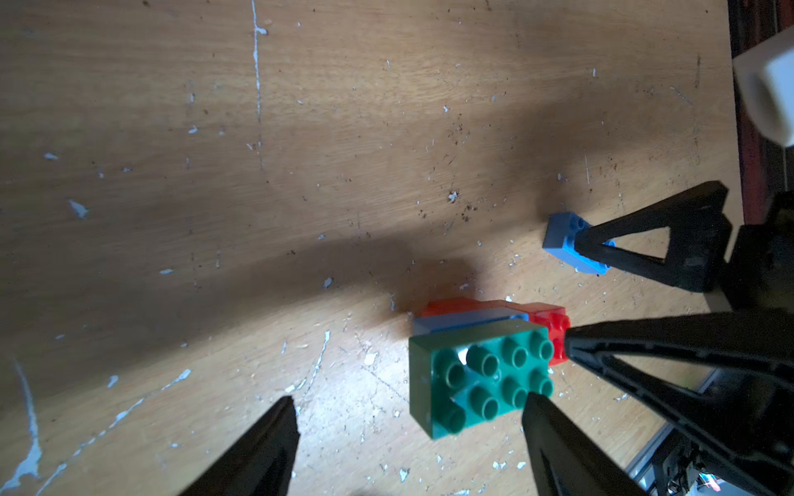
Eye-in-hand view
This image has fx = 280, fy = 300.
- Is the closest approach of the TCP's axis to the green brick @ (476, 378) within 2 centimetres?
- No
- how far forward must the claw go to be level with the green brick @ (476, 378)
Use cm. Roughly is fine. Spell it out.
- Two centimetres
